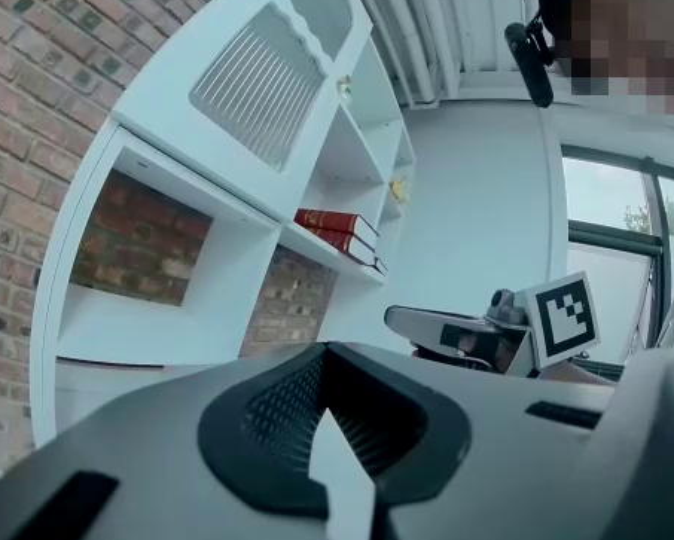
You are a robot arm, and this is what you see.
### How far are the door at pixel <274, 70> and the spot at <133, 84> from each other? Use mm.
around 218 mm

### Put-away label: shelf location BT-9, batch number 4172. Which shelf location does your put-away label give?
The label gives shelf location BT-9.

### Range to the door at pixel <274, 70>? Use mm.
around 262 mm

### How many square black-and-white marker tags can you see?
Just one

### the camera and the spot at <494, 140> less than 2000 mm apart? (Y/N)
Y

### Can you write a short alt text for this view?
A wrist-level view of a white shelving unit with red books, set against a brick wall near a window.

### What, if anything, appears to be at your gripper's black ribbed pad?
A pale, pointed piece; unclear if it's held

